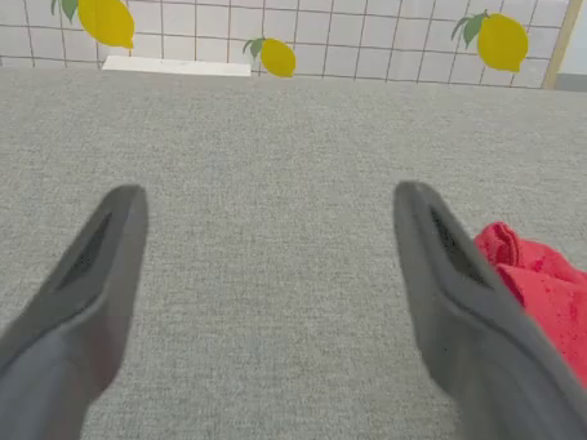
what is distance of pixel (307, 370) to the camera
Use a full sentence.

The distance from the camera to pixel (307, 370) comes out to 22.3 centimetres.

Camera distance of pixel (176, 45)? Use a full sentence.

The distance between the lens and pixel (176, 45) is 85.4 centimetres.

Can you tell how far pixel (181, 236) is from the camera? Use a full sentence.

Pixel (181, 236) is at a depth of 26.9 centimetres.

